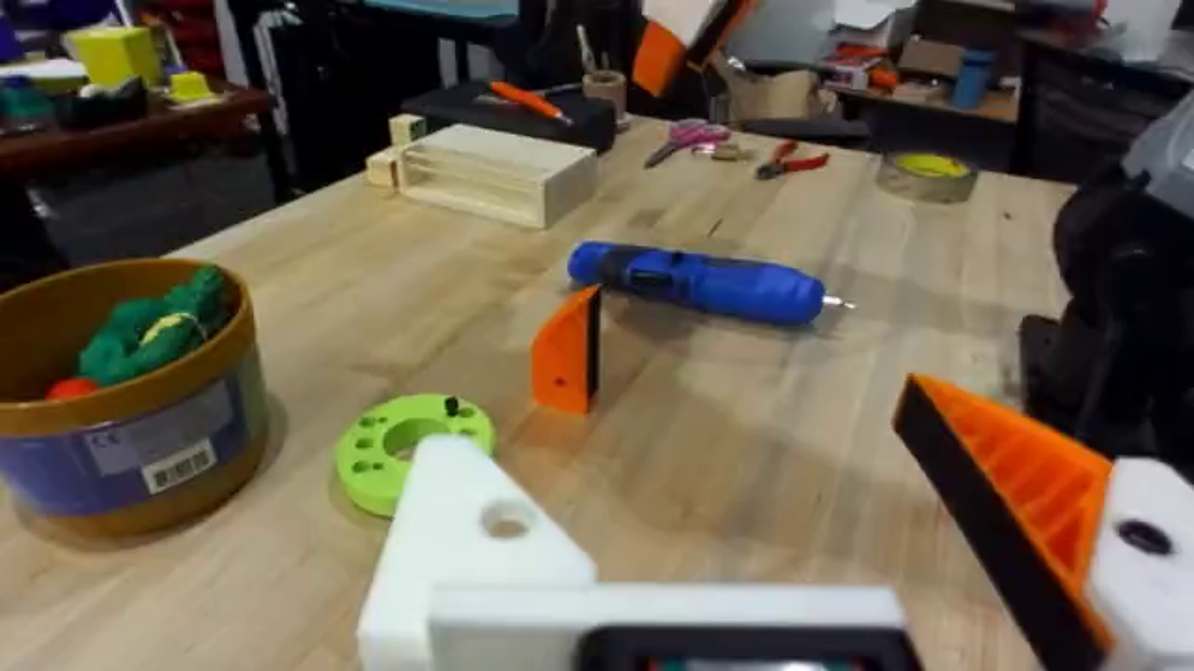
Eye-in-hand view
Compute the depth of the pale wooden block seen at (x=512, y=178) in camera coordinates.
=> Around 68.1 centimeters.
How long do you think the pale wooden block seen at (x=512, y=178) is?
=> Around 21.0 centimeters.
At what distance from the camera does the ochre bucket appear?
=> Around 31.3 centimeters.
